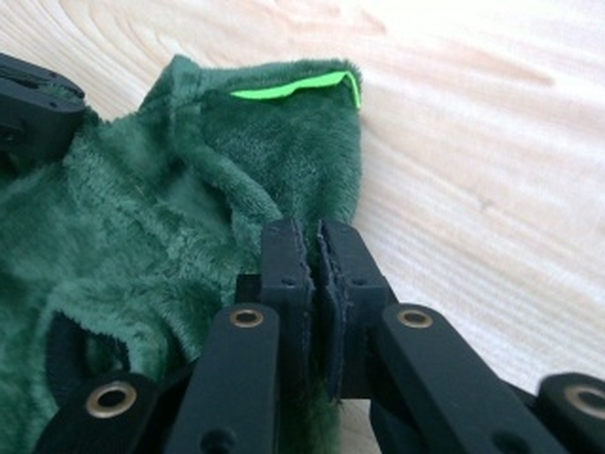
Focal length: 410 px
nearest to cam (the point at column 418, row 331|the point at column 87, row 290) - the point at column 418, row 331
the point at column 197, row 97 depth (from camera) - 5.6 inches
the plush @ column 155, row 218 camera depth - 4.7 inches
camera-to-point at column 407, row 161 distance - 6.1 inches
